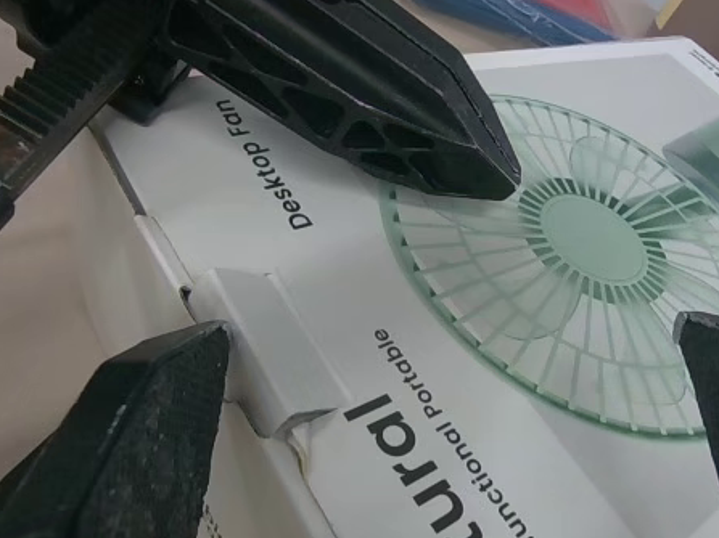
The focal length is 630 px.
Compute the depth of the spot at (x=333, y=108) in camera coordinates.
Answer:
Its depth is about 13 centimeters.
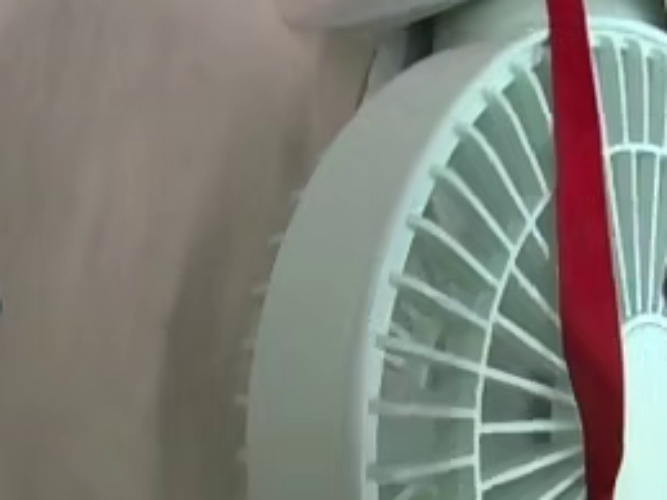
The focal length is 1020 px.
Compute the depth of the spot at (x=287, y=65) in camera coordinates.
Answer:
Its depth is about 23 centimeters.
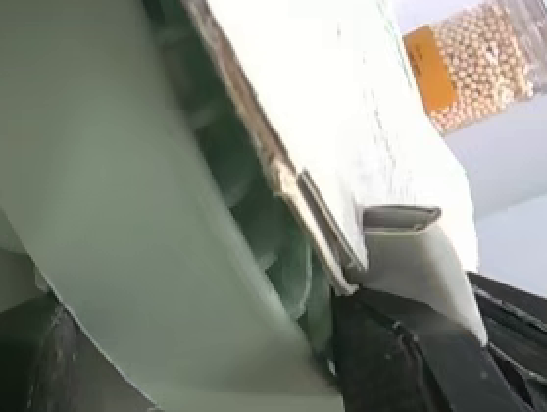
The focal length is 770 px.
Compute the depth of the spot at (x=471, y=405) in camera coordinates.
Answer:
Its depth is about 7 centimeters.
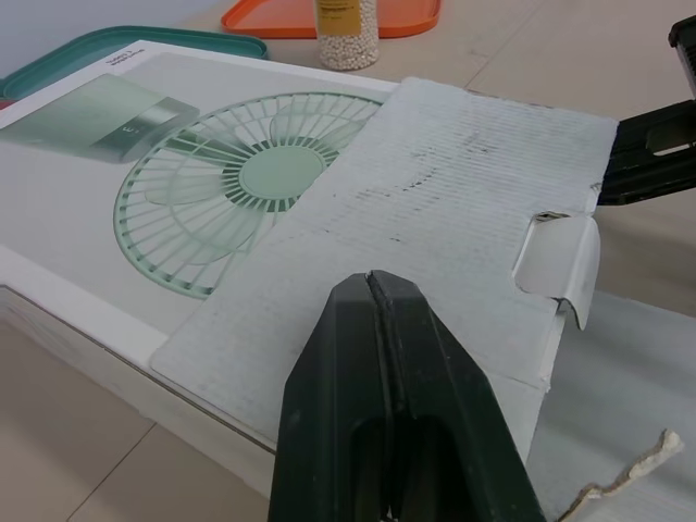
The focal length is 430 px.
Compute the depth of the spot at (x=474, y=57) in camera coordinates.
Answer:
Its depth is about 39 centimeters.
